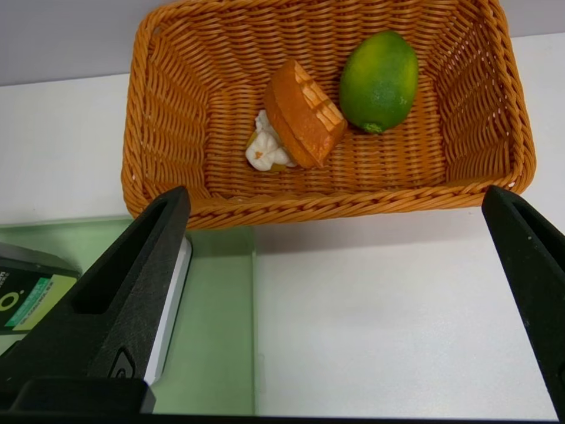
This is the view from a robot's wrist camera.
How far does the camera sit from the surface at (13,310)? about 301 millimetres
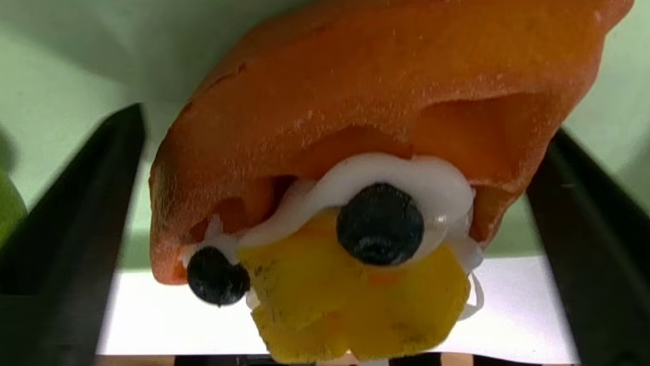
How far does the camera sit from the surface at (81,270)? about 79 millimetres
